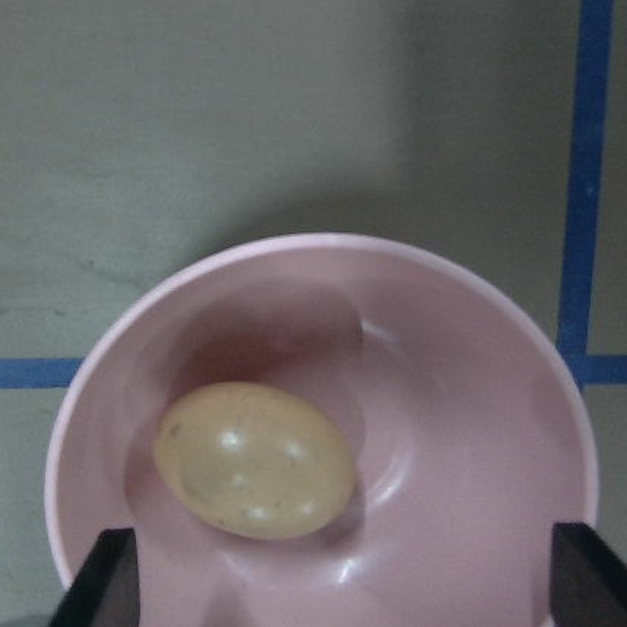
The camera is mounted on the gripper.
Input: Using the camera axes x right, y up, z backward, what are the x, y, z coordinates of the brown egg in inches?
Output: (-0.3, -1.8, -7.3)
